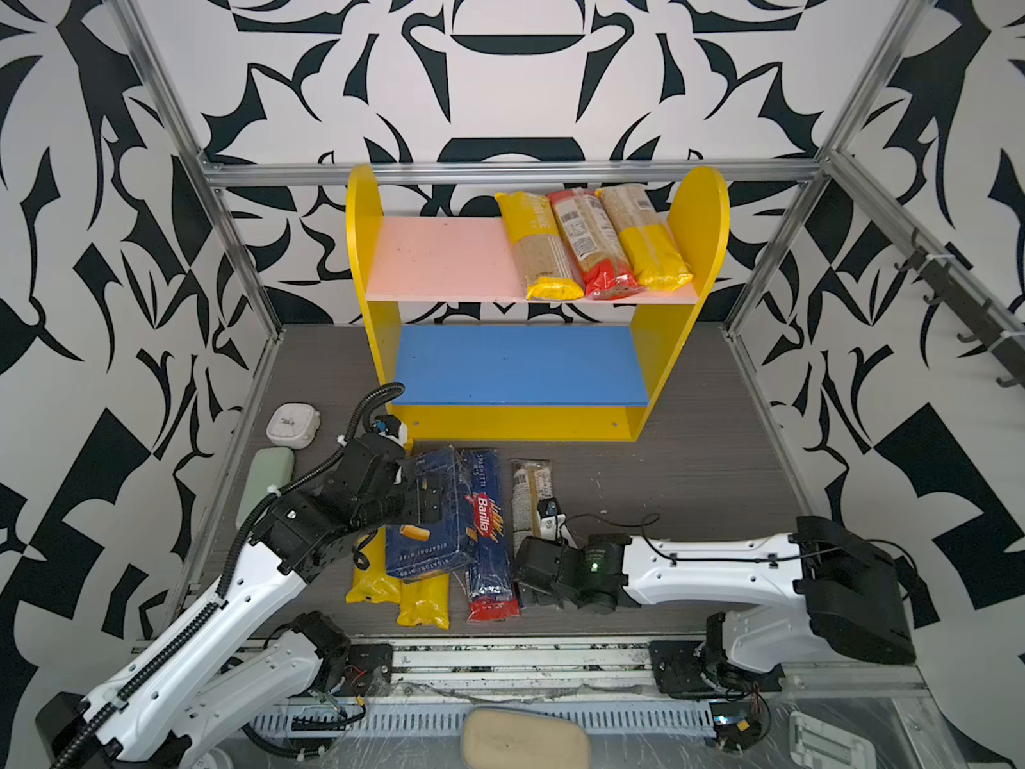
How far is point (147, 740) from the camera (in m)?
0.403
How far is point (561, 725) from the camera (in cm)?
69.8
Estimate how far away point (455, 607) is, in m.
0.812
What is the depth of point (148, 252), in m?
0.822
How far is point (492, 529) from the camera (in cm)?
83.5
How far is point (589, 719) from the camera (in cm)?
71.2
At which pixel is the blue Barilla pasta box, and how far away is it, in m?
(434, 549), 0.770 m
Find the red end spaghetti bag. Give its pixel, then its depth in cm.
(595, 245), 72.9 cm
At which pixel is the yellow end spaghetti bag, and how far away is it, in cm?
(656, 257), 71.9 cm
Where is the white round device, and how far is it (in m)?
(291, 425), 1.001 m
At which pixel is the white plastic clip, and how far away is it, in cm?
(814, 743), 67.7 cm
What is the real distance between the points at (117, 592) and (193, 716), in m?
0.366
